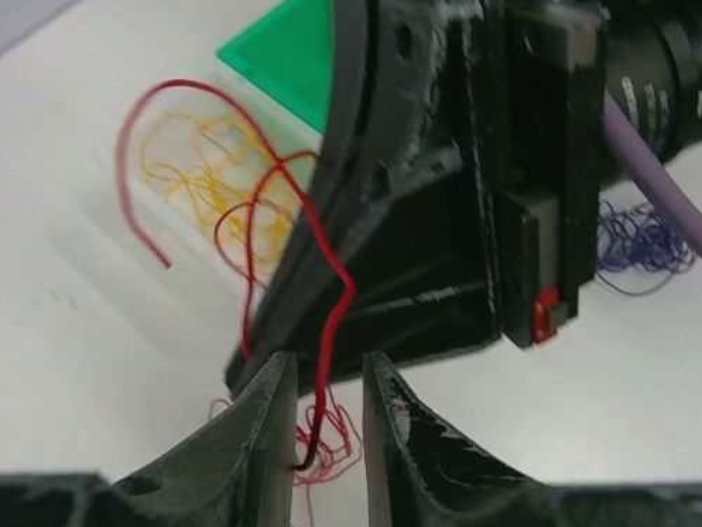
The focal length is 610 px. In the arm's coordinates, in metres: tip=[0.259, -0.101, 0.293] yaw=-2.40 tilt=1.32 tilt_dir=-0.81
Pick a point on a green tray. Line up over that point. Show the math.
Green tray: pixel (283, 52)
Going straight down, the gripper lands at: (360, 490)
Error right in the image ≈ -0.054 m
Error up in the image ≈ 0.337 m
Image right, in the arm's axes = (cos(yaw), sin(yaw)) = (cos(-2.40), sin(-2.40)) = (-0.737, -0.675)
Image up, in the arm's axes = (-sin(yaw), cos(yaw)) = (0.675, -0.737)
Move = error right * image right + error up * image up = -0.054 * (-0.737, -0.675) + 0.337 * (0.675, -0.737) = (0.267, -0.212) m
New position = tip + move = (0.259, -0.101) + (0.267, -0.212) = (0.526, -0.313) m
Length of the move = sqrt(0.267^2 + (-0.212)^2) = 0.341 m
Lined up already (within 0.02 m)? 0.341 >= 0.02, so no
